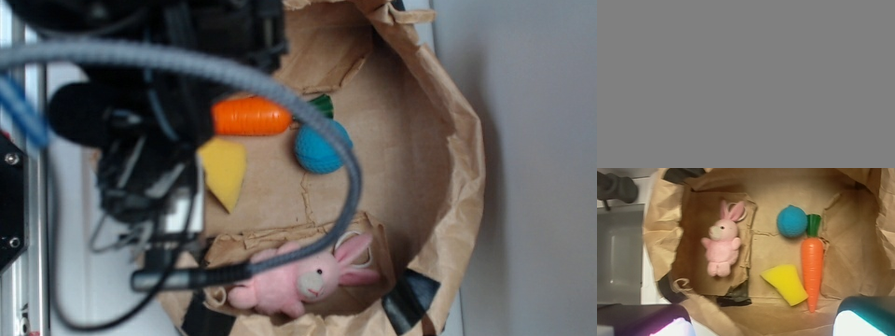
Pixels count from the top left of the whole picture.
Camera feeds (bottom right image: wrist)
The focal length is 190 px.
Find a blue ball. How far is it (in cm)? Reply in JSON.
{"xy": [792, 220], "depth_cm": 23.1}
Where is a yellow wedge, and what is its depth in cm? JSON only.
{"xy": [785, 284], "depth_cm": 23.6}
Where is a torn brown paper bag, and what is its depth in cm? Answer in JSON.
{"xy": [879, 228], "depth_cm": 16.3}
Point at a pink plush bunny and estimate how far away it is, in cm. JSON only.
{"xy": [723, 247], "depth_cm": 24.1}
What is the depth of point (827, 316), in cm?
23.5
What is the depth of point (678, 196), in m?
0.179
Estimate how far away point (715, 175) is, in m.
0.258
